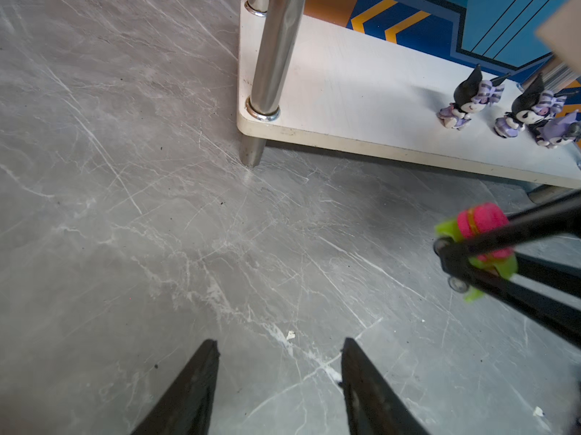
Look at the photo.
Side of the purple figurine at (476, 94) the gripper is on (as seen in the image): left
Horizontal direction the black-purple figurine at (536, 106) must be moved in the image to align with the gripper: left.
